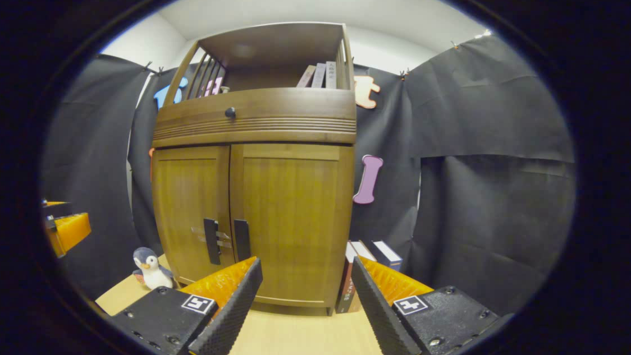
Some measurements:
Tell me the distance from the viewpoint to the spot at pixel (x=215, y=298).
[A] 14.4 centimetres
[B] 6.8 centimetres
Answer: B
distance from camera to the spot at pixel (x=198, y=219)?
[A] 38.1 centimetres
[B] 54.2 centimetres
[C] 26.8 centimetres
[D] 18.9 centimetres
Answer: A
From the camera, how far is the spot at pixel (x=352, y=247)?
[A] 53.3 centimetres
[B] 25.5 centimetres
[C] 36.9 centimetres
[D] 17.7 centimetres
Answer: A
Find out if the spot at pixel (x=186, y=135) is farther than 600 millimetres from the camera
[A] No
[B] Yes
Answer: A
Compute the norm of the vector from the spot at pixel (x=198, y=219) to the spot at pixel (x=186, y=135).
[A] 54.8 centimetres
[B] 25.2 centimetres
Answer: B
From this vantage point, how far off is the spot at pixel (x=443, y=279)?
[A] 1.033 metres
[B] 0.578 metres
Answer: B
